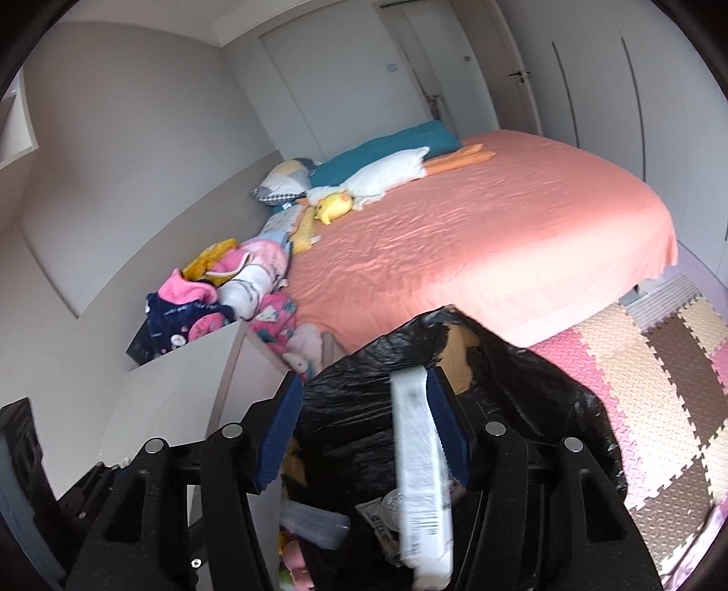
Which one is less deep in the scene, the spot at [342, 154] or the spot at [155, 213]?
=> The spot at [155, 213]
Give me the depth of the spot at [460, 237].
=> 89.5 cm
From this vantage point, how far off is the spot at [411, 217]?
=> 113.4 cm
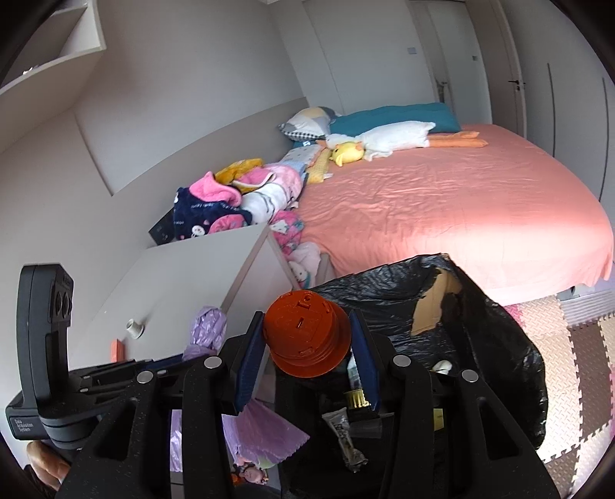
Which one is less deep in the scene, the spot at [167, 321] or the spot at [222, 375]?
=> The spot at [222, 375]
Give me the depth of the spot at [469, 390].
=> 5.4 cm
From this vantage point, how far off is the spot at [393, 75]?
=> 202.4 cm
